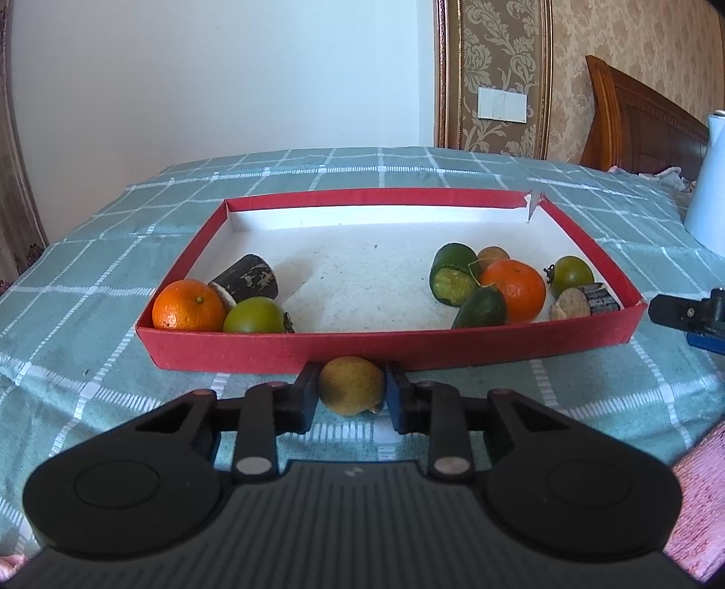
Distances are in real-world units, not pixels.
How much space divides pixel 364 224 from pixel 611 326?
8.89 inches

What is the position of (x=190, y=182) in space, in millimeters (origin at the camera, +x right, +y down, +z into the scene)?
(-271, -174, 497)

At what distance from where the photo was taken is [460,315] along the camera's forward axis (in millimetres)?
178

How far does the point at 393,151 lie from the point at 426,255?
15.32 inches

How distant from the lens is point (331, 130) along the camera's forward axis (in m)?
0.812

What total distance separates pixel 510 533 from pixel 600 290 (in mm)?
183

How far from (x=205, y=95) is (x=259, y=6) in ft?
0.886

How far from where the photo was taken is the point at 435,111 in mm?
752

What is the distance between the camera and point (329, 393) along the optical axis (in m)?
0.131

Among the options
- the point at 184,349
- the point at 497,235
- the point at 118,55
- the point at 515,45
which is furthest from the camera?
the point at 515,45

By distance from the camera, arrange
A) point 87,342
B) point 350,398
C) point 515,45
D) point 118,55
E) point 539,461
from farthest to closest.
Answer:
point 515,45 > point 118,55 > point 87,342 > point 350,398 > point 539,461

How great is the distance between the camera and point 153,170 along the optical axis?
0.751 metres

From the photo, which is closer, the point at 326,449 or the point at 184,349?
the point at 326,449

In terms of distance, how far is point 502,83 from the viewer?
2.404 feet

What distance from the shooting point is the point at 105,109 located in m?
0.619

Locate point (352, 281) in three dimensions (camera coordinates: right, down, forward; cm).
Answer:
(-0.1, -0.5, 23.9)

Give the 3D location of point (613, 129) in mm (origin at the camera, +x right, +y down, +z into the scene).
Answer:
(861, -522, 780)

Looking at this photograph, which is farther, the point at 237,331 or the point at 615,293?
the point at 615,293

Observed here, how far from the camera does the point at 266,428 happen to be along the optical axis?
0.075 meters

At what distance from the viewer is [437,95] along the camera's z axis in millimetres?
725

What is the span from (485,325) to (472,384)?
0.032 metres

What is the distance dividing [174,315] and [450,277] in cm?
16.2

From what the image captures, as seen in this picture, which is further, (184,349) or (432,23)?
(432,23)
